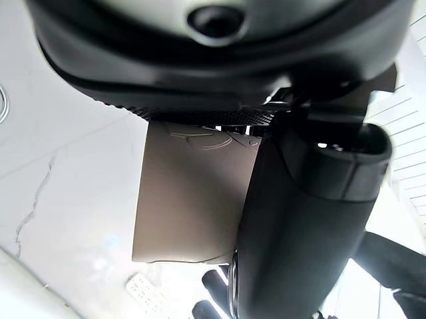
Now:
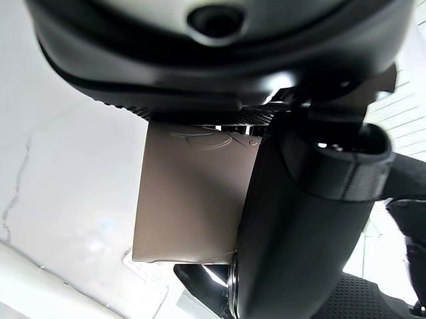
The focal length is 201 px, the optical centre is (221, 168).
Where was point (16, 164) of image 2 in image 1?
[37, 179]
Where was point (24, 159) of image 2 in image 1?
[44, 175]
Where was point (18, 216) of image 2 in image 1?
[30, 231]
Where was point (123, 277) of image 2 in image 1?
[123, 302]
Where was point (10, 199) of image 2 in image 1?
[26, 213]
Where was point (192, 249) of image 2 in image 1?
moved
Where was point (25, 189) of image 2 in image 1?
[41, 203]
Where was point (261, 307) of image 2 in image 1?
on the gripper
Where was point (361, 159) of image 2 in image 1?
on the gripper
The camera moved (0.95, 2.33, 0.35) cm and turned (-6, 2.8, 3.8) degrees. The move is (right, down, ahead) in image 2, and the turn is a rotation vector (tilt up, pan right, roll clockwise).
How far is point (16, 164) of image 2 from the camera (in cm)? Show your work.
Same point in image 1: (37, 179)
Lens distortion: small
Corrected for the turn = (37, 179) rotated by (6, -2.8, -3.8) degrees = (19, 171)
Disparity in y = 171 − 164 = 7 px, too small to triangulate
Depth ≈ 65.0 cm
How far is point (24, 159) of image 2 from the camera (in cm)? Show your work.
Same point in image 1: (44, 175)
Lens distortion: small
Corrected for the turn = (44, 175) rotated by (6, -2.8, -3.8) degrees = (26, 166)
Disparity in y = 166 − 159 = 7 px, too small to triangulate
Depth ≈ 66.3 cm
